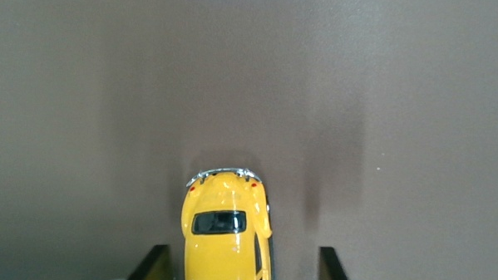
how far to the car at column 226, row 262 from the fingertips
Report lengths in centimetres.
1.5 cm.
